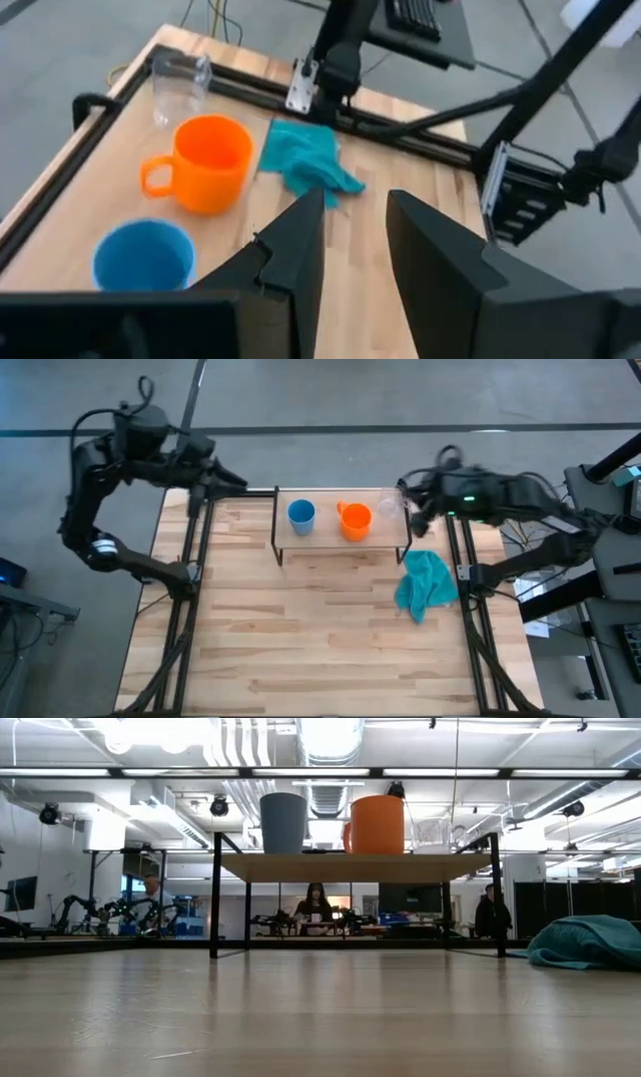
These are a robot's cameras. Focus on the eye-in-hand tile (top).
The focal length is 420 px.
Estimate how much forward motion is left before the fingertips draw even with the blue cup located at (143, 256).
21.6cm
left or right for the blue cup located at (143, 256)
Left
